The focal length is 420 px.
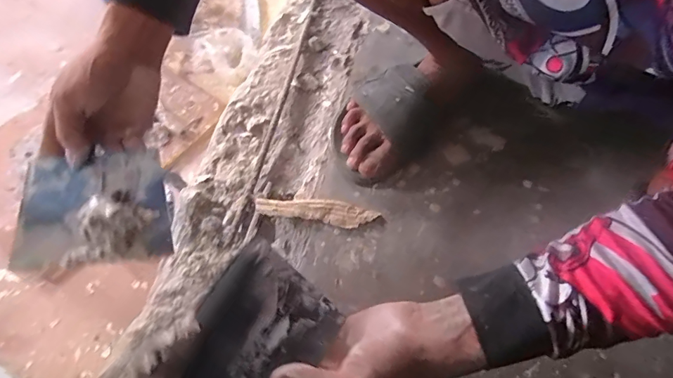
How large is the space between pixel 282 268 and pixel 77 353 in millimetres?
571

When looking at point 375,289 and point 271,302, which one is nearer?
point 271,302

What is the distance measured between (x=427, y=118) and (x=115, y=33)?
375mm

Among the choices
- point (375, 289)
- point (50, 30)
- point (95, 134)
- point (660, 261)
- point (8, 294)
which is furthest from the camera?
point (50, 30)

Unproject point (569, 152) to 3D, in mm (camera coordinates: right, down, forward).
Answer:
(311, -48, 568)

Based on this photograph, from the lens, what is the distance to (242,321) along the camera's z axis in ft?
1.011

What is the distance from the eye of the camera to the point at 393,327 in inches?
12.21

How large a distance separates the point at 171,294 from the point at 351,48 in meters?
0.425

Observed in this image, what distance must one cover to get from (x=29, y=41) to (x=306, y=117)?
34.74 inches

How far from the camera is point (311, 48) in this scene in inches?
25.45

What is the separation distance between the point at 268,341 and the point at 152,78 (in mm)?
267

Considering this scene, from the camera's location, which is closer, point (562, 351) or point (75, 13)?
point (562, 351)

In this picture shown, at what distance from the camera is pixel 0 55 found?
98.5 cm

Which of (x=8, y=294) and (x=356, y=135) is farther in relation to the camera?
(x=8, y=294)

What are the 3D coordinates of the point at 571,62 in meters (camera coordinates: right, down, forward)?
(0.175, -0.095, 0.318)

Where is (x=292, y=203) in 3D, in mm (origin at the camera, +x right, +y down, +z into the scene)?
(-53, 17, 502)

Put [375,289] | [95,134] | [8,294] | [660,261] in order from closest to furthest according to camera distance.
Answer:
[660,261] → [95,134] → [375,289] → [8,294]

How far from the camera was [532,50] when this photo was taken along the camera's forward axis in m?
0.329

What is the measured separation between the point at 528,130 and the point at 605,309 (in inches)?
13.30

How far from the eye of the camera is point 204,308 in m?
0.299

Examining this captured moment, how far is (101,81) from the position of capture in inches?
14.34

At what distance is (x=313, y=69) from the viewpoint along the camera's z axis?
2.083 ft

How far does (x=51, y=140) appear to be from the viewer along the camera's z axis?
374 mm
